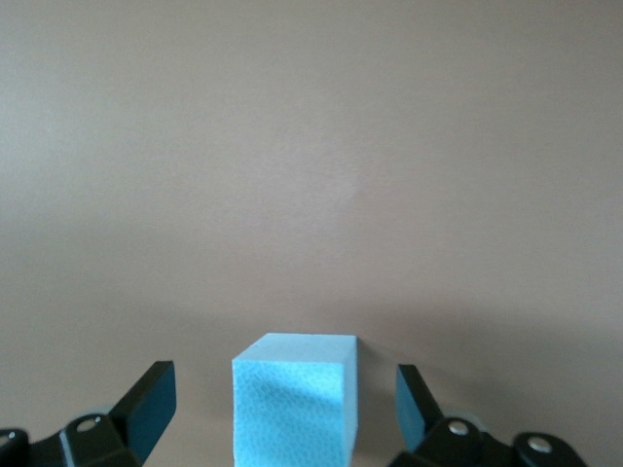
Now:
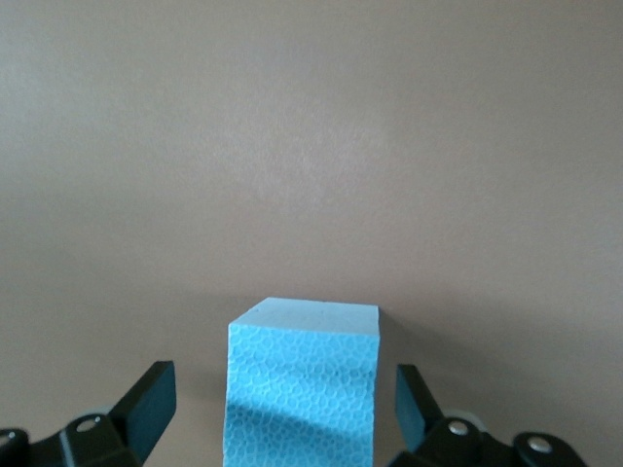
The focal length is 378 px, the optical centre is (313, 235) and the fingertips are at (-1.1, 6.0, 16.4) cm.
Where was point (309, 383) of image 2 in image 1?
[295, 403]
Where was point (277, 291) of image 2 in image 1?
[274, 319]
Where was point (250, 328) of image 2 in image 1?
[248, 362]
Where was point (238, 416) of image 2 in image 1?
[244, 429]
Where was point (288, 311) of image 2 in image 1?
[280, 345]
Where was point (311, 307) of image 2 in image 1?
[299, 340]
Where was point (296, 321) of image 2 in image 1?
[284, 354]
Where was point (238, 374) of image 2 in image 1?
[241, 397]
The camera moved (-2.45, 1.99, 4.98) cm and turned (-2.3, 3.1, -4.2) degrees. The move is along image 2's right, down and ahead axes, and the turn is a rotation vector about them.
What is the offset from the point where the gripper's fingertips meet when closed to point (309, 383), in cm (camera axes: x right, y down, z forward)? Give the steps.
In image 1: (295, 403)
Lens distortion: small
With the camera's turn undone = (295, 403) rotated by (2.3, -3.1, 4.2) degrees = (263, 383)
Disparity in x = 263 − 309 = -46 px
Pixels from centre = 263 − 313 = -50 px
Depth = (focal length × move right − pixels from centre × move ahead) / disparity = (378 × (-2.45) − (-50) × 4.98) / (-46) = (-926.1 − (-249)) / (-46) = -677.1 / (-46) = 14.7 cm
Right of the camera = (x − centre x) × depth / focal length = (309 − 313) × 14.7 / 378 = -0.2 cm
Down from the camera = (y − centre y) × depth / focal length = (383 − 235) × 14.7 / 378 = 5.8 cm
Offset = (right, down, depth) − fingertips = (-0.2, 5.8, 14.7) − (-1.1, 6.0, 16.4) = (0.9, -0.2, -1.7) cm
Would closing now pinch that exact spot? yes
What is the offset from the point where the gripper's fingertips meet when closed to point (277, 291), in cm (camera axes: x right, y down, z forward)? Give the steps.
In image 1: (274, 319)
Lens distortion: small
With the camera's turn undone = (274, 319) rotated by (2.3, -3.1, 4.2) degrees = (248, 300)
Disparity in x = 248 − 277 = -29 px
Pixels from centre = 248 − 313 = -65 px
Depth = (focal length × move right − pixels from centre × move ahead) / disparity = (378 × (-2.45) − (-65) × 4.98) / (-29) = (-926.1 − (-323.7)) / (-29) = -602.4 / (-29) = 20.8 cm
Right of the camera = (x − centre x) × depth / focal length = (277 − 313) × 20.8 / 378 = -2.0 cm
Down from the camera = (y − centre y) × depth / focal length = (291 − 235) × 20.8 / 378 = 3.1 cm
Offset = (right, down, depth) − fingertips = (-2.0, 3.1, 20.8) − (-1.1, 6.0, 16.4) = (-0.9, -2.9, 4.4) cm
Would closing now pinch that exact spot? no
